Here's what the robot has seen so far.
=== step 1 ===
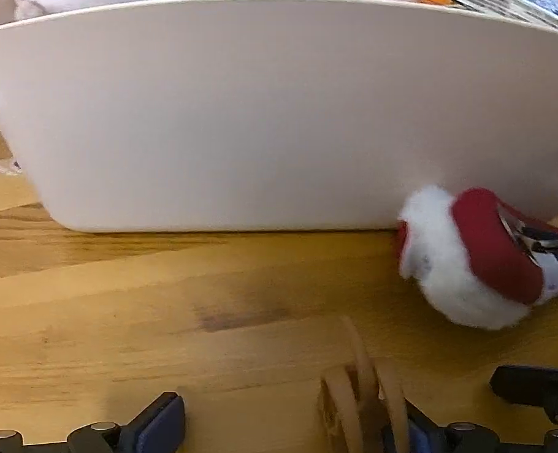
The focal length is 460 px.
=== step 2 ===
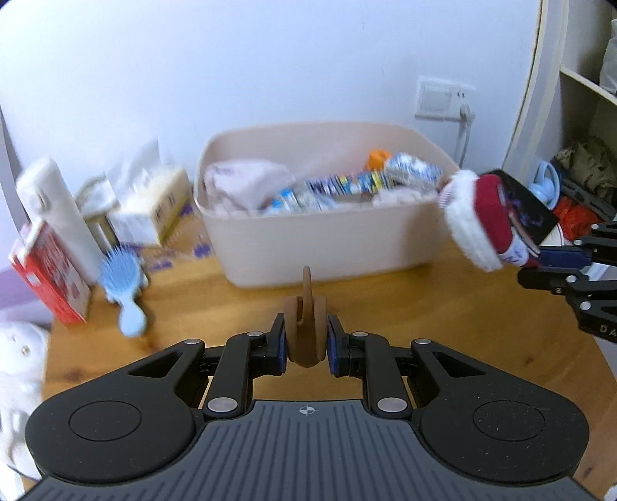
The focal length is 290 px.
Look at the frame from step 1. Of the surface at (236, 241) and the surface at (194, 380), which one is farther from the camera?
the surface at (236, 241)
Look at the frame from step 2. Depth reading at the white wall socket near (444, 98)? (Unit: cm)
approx. 49.7 cm
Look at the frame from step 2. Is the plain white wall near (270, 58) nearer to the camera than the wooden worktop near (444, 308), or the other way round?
the wooden worktop
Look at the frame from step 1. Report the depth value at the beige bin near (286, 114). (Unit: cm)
approx. 14.7 cm
